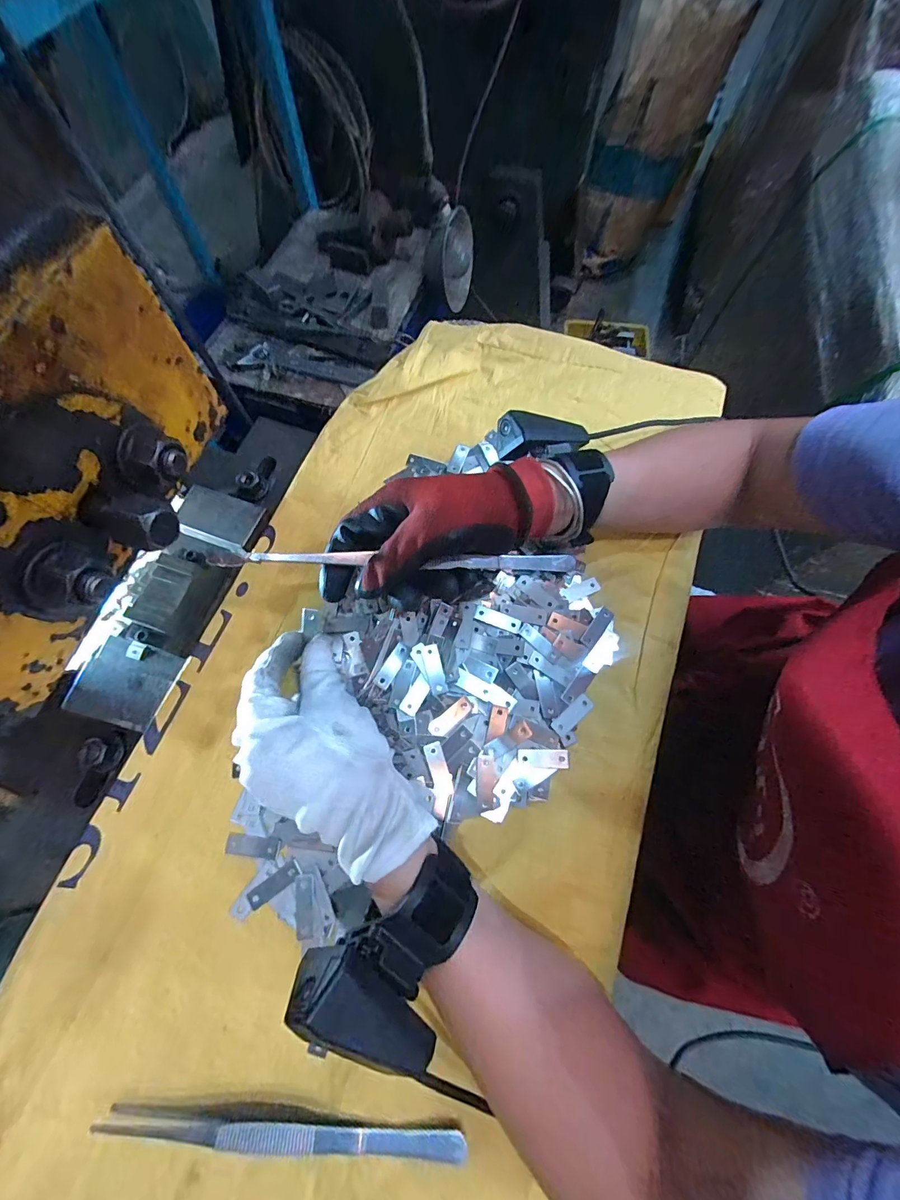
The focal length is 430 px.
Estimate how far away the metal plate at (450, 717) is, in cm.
30.4
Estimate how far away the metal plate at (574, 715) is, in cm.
30.9
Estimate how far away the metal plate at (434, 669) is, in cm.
31.2
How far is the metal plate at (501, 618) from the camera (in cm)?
32.9
